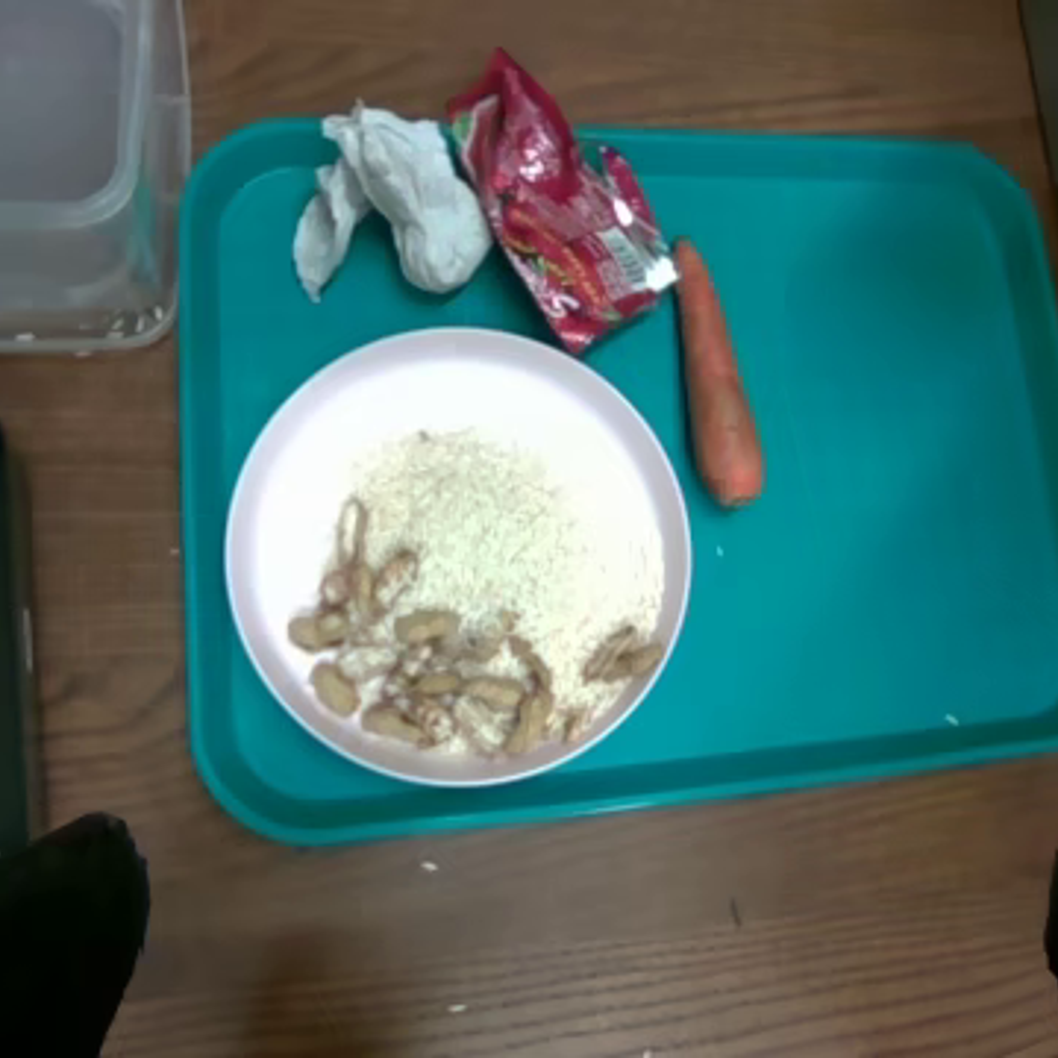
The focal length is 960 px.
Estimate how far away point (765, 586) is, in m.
0.428
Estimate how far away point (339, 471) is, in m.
0.391
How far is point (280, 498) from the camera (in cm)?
38.0
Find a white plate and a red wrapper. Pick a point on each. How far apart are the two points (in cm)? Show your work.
White plate: at (436, 380), depth ~ 40.3 cm
Red wrapper: at (568, 210), depth ~ 42.6 cm
Gap in the image plane ~ 9.7 cm
Depth gap = 42.6 - 40.3 = 2.3 cm
Distance = sqrt(gap in the image plane**2 + depth gap**2) = sqrt(9.7**2 + 2.3**2) = 10.0 cm
